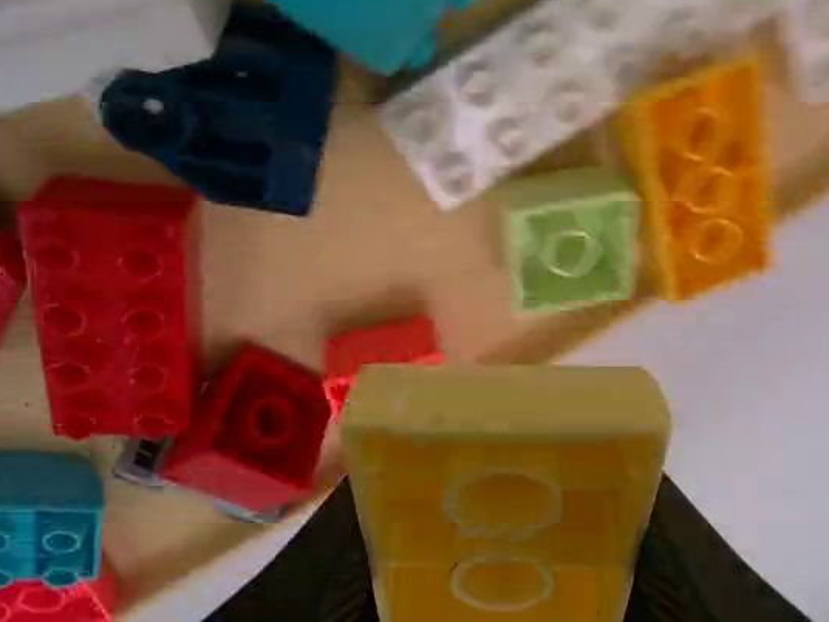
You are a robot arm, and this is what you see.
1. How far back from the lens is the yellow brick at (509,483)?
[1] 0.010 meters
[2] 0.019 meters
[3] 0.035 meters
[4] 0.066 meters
4
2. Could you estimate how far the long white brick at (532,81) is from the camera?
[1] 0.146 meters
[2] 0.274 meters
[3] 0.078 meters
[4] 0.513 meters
1
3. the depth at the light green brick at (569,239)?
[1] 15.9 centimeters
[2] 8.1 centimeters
1
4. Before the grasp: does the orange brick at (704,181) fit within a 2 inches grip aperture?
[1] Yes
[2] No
1
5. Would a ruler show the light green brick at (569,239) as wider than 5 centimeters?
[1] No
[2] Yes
1
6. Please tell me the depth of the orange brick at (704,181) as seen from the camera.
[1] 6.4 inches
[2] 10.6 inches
1
